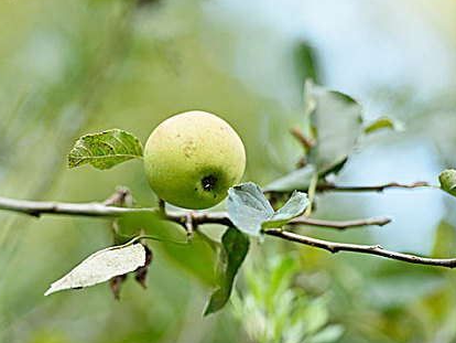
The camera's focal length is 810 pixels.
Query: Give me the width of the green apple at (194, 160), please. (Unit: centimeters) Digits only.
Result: 5.7
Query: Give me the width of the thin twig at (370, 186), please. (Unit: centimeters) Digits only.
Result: 0.4
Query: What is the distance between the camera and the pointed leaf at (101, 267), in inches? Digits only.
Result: 16.4
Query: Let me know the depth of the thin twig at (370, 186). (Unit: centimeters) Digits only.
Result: 55.9
